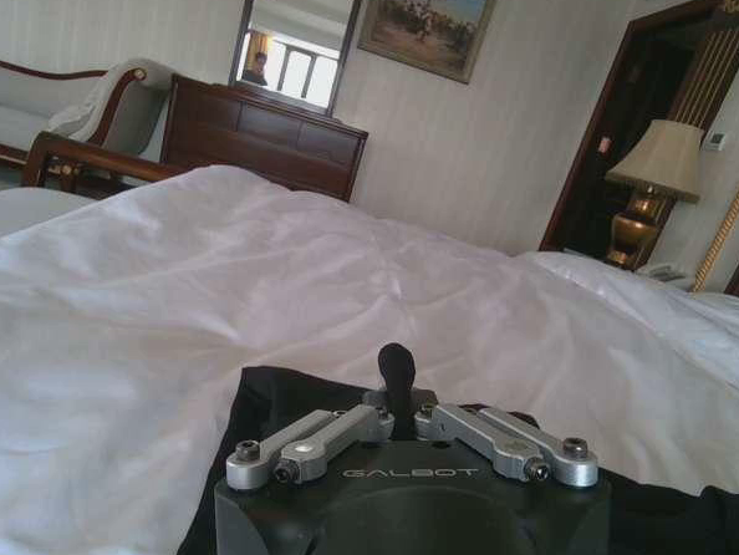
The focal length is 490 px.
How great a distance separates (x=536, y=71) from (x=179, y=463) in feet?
12.353

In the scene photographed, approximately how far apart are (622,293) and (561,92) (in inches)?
107.47

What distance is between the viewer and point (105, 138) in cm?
262.1

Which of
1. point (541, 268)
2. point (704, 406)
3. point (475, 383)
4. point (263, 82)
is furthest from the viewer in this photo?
point (263, 82)

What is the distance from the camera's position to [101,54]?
3143 millimetres

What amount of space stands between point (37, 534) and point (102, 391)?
0.341 feet

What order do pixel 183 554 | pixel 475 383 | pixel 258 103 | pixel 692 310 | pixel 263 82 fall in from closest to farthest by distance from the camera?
pixel 183 554 < pixel 475 383 < pixel 692 310 < pixel 258 103 < pixel 263 82

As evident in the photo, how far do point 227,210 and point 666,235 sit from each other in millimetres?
2418

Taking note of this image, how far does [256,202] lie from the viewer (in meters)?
1.152

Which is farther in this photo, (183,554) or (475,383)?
(475,383)

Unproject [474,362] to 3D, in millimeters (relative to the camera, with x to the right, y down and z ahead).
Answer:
(129, 105, 601)

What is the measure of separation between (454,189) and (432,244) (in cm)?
246.5

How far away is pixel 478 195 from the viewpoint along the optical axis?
12.082 feet

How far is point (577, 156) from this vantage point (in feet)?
11.779

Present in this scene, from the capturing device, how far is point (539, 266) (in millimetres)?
1615

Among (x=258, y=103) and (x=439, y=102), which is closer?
(x=258, y=103)

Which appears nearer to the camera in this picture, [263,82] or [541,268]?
[541,268]

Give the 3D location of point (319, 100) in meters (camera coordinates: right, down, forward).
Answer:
(-0.342, -1.204, 3.343)

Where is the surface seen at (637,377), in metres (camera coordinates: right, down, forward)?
(0.404, 0.151, 0.733)

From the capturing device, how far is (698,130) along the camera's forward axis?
2286 millimetres

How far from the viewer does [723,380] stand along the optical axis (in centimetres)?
88.8

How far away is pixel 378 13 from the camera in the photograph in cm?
323.9

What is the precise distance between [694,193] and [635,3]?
1.898 meters
